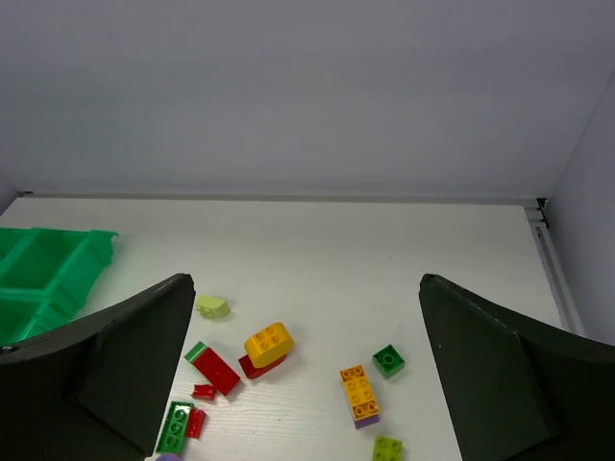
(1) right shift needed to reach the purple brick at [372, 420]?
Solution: Yes
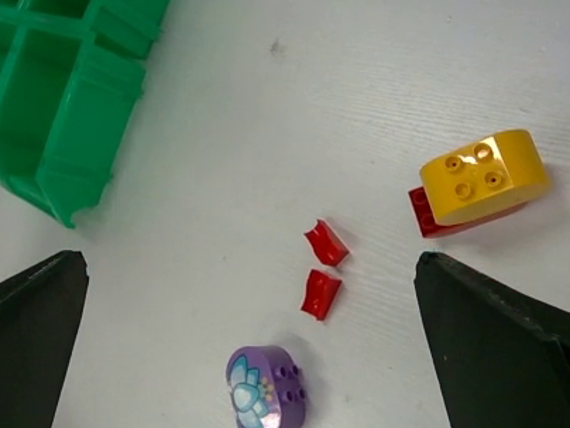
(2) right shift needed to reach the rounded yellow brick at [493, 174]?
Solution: Yes
